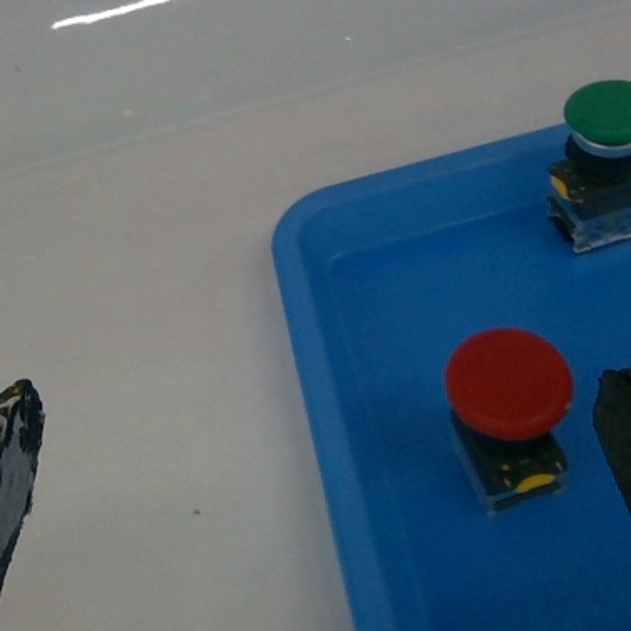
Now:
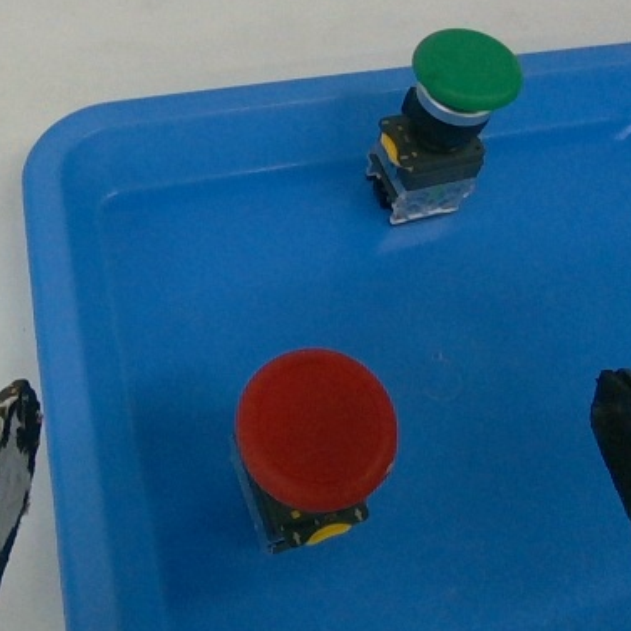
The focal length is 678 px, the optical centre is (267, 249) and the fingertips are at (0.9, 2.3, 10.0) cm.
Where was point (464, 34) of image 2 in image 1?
[608, 83]
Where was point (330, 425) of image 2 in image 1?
[516, 377]
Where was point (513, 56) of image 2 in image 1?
out of view
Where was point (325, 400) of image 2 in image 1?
[510, 361]
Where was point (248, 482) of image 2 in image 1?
[459, 432]
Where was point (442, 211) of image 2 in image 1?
[623, 237]
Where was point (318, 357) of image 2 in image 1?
[503, 332]
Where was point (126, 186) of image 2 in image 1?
[348, 248]
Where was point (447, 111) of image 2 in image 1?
[602, 147]
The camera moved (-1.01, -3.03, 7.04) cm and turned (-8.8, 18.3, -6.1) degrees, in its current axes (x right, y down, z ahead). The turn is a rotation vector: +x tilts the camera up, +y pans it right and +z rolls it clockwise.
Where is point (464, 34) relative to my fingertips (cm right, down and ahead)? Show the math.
Same point in image 1: (608, 83)
Lens distortion: small
Without the rotation = (608, 83) rotated by (8.8, -18.3, 6.1) degrees = (396, 15)
Parallax in x = 396 - 464 = -68 px
Pixels from centre = 396 - 267 = 129 px
Depth = (focal length × move right - pixels from centre × move ahead) / parallax = (678 × (-1.01) - 129 × 7.04) / (-68) = (-684.78 - 908.16) / (-68) = -1592.94 / (-68) = 23.4 cm
Right of the camera = (x - centre x) × depth / focal length = (464 - 267) × 23.4 / 678 = 6.8 cm
Down from the camera = (y - centre y) × depth / focal length = (34 - 249) × 23.4 / 678 = -7.4 cm
Offset = (right, down, depth) - fingertips = (6.8, -7.4, 23.4) - (0.9, 2.3, 10.0) = (5.9, -9.7, 13.4) cm
Would closing now pinch that exact spot? no
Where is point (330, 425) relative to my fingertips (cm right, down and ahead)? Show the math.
Same point in image 1: (516, 377)
Lens distortion: small
Without the rotation = (516, 377) rotated by (8.8, -18.3, 6.1) degrees = (279, 279)
Parallax in y = 279 - 425 = -146 px
Pixels from centre = 279 - 249 = 30 px
Depth = (focal length × move down - pixels from centre × move ahead) / parallax = (678 × (-3.03) - 30 × 7.04) / (-146) = (-2054.34 - 211.2) / (-146) = -2265.54 / (-146) = 15.5 cm
Right of the camera = (x - centre x) × depth / focal length = (330 - 267) × 15.5 / 678 = 1.4 cm
Down from the camera = (y - centre y) × depth / focal length = (425 - 249) × 15.5 / 678 = 4.0 cm
Offset = (right, down, depth) - fingertips = (1.4, 4.0, 15.5) - (0.9, 2.3, 10.0) = (0.5, 1.7, 5.5) cm
Would closing now pinch that exact spot? no
